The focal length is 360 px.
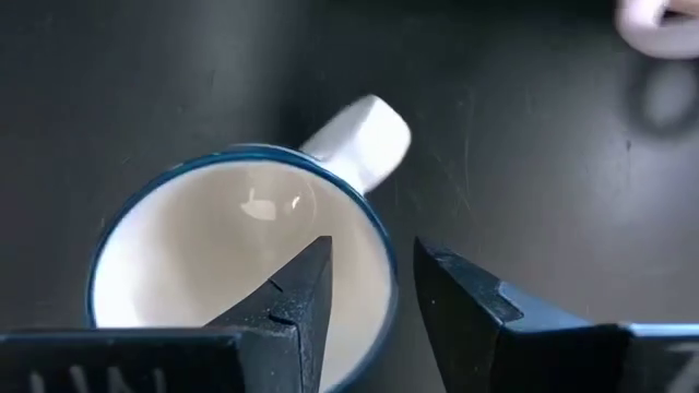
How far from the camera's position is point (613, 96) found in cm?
22.4

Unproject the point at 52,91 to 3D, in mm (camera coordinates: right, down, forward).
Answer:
(-142, -51, 169)

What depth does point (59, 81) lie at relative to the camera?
169 millimetres

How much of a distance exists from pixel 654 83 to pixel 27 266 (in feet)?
1.263

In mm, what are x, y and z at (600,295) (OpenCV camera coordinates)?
(187, 72, 261)

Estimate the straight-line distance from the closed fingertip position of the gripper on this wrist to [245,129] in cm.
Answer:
11.7

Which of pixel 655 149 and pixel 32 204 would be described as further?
pixel 655 149

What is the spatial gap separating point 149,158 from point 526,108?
21.8cm

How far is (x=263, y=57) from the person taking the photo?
0.598 ft

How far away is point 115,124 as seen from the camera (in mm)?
177

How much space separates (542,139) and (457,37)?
8.4 centimetres

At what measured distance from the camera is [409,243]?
8.75 inches

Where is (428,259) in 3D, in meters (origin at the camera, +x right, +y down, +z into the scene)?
(0.020, 0.015, 0.088)

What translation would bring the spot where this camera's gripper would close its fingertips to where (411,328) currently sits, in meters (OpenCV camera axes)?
(0.032, 0.069, 0.127)

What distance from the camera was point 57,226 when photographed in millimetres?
183

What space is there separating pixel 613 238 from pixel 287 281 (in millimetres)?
267

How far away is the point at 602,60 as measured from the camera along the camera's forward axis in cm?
21.7

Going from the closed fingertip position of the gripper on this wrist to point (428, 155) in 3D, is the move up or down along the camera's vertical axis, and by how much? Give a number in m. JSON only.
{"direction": "up", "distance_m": 0.043}

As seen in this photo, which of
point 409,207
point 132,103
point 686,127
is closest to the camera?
point 132,103

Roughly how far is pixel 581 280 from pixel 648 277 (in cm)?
5.9

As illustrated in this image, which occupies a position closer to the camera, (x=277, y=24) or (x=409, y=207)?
(x=277, y=24)

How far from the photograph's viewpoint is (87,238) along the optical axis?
18.8cm

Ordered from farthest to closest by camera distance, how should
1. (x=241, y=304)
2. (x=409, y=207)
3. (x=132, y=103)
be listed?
(x=409, y=207)
(x=132, y=103)
(x=241, y=304)

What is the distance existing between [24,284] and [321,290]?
0.197 meters

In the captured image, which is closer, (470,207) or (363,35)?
(363,35)

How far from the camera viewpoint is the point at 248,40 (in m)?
0.179

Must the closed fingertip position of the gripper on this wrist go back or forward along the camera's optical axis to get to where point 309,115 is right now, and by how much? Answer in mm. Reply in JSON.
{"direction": "forward", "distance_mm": 84}
